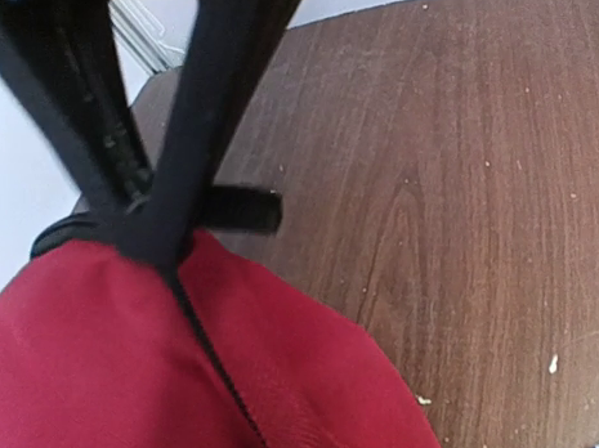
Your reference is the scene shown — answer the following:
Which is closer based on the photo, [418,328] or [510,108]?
[418,328]

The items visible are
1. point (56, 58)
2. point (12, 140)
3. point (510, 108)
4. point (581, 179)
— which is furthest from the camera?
point (12, 140)

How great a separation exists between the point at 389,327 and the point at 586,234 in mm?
125

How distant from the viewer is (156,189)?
0.081m

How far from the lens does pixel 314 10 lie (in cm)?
47.5

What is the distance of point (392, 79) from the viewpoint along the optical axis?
0.350 metres

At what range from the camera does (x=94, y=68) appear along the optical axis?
0.083 m

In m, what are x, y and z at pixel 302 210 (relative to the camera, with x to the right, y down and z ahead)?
(0.002, -0.010, 0.313)

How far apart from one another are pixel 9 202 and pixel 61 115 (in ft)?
1.621

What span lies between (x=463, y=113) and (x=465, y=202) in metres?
0.080

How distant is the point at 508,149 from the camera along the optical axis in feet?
0.849

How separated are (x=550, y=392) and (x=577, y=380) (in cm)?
1.5

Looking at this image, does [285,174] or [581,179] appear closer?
[581,179]

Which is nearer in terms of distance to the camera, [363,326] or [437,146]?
[363,326]

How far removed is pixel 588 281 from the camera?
0.629 ft

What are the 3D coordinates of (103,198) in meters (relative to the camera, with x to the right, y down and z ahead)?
(-0.041, -0.006, 0.085)

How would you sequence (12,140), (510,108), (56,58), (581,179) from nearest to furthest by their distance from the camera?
(56,58), (581,179), (510,108), (12,140)

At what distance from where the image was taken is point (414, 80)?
1.105 feet

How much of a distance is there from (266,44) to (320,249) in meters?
0.230

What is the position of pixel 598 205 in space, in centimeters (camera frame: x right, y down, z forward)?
(17.2, -1.3, 20.9)

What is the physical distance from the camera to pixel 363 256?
0.267 metres

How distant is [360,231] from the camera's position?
11.00 inches

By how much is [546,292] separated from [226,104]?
20.2 cm
